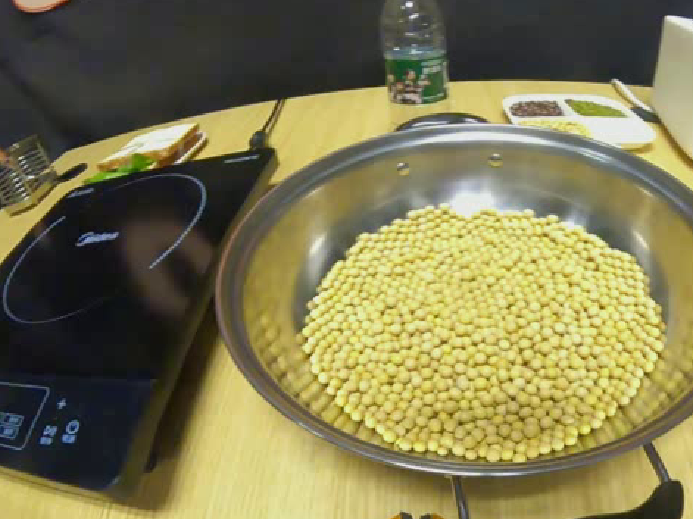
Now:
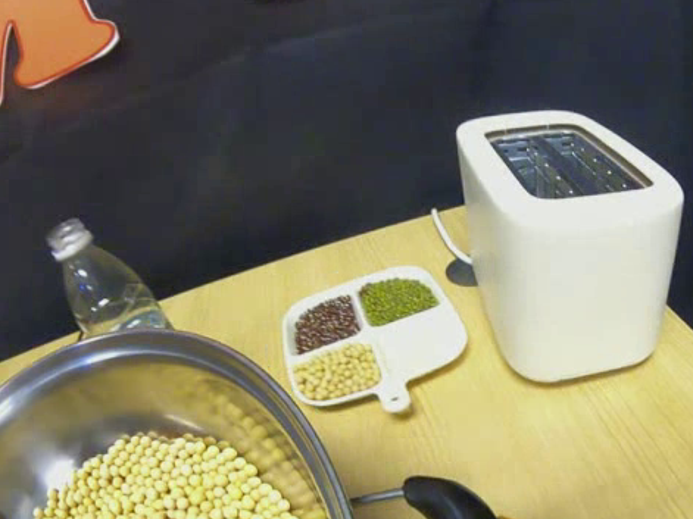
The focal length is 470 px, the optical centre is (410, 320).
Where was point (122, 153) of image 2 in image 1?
out of view
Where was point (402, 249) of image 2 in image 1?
[589, 91]
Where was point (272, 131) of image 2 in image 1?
out of view
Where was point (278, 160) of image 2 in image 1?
[500, 20]
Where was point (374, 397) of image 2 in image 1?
hidden
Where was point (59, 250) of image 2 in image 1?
out of view
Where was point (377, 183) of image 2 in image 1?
[571, 60]
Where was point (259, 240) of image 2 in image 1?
[462, 79]
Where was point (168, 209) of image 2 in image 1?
hidden
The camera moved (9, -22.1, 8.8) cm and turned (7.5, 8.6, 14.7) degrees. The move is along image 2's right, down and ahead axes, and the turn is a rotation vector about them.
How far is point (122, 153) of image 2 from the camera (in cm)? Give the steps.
Match in image 1: out of view, so can't triangulate
Estimated depth ≈ 47.4 cm
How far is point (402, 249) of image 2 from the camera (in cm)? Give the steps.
Match in image 1: (589, 91)
Lens distortion: too large to triangulate
Estimated depth ≈ 52.2 cm
